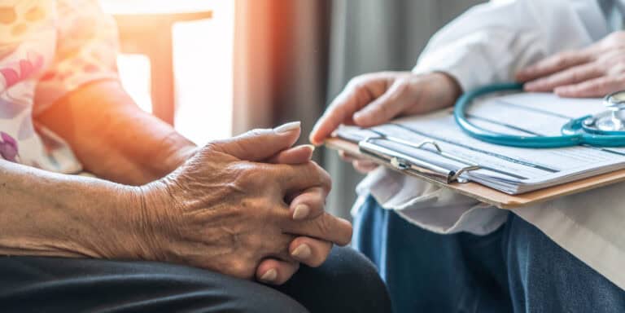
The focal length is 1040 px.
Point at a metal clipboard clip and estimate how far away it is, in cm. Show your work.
Pixel: (416, 162)
Edges: (358, 143), (478, 168)
Size in pixels = √((478 − 358)² + (168 − 143)²) = 123 px
True size ≈ 10.5 cm
Depth = focal length × true size ÷ size in pixels = 1040 × 10.5 ÷ 123 = 88.8 cm
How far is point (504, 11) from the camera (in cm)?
117.9
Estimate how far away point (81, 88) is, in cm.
101.2
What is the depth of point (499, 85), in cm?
114.3
